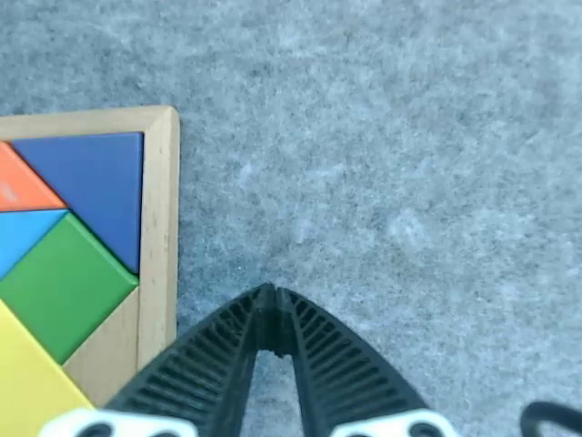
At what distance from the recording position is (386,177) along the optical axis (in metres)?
0.140

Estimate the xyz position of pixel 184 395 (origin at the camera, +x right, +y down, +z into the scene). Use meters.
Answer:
(-0.023, 0.034, 0.080)

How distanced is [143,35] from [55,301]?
0.332 feet

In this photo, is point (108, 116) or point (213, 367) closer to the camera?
point (213, 367)

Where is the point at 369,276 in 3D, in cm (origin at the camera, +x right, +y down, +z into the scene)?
(2.3, 1.9, 13.6)

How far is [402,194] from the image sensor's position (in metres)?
0.139

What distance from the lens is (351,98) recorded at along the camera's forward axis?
145mm

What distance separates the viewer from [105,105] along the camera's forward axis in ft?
0.504

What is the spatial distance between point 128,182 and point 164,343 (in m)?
0.054

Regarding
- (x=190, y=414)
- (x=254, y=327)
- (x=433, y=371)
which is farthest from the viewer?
(x=433, y=371)

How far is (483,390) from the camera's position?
128 mm

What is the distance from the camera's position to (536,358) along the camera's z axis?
0.128 m

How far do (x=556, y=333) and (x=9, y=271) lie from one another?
0.177 meters

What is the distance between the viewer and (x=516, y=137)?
138mm

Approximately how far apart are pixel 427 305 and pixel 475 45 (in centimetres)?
9.2

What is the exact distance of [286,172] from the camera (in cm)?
14.3

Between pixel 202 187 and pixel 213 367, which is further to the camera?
pixel 202 187

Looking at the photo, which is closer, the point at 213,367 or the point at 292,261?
the point at 213,367

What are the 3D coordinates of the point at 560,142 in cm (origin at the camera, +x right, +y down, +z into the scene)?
(8.6, -2.5, 13.7)

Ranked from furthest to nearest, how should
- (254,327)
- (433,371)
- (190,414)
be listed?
(433,371), (254,327), (190,414)

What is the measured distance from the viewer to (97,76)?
0.511 feet

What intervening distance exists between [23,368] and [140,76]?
107 millimetres

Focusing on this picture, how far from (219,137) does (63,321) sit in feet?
0.260
